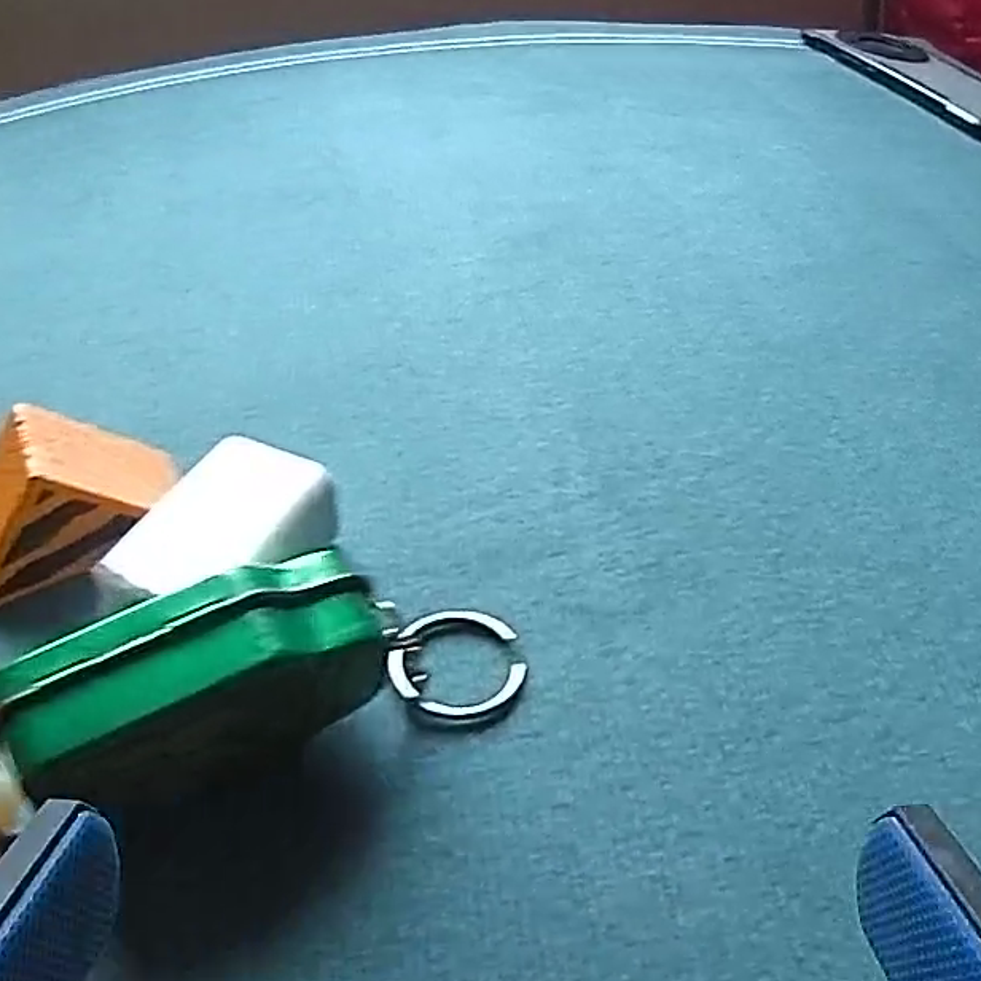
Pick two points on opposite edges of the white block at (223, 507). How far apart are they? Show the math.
Actual span ~ 4.2 cm
Edge pixels: (123, 535), (331, 478)
Span in the image = sqrt((331 - 123)**2 + (535 - 478)**2) = 216 px
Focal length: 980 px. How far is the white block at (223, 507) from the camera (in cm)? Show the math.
Distance from the camera = focal length * actual span / span in the image = 980 * 4.2 / 216 = 19.1 cm
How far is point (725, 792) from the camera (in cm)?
16.4
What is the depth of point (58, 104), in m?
0.432
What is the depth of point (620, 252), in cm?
29.7
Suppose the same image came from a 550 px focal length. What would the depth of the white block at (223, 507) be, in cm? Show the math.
Distance from the camera = focal length * actual span / span in the image = 550 * 4.2 / 216 = 10.7 cm
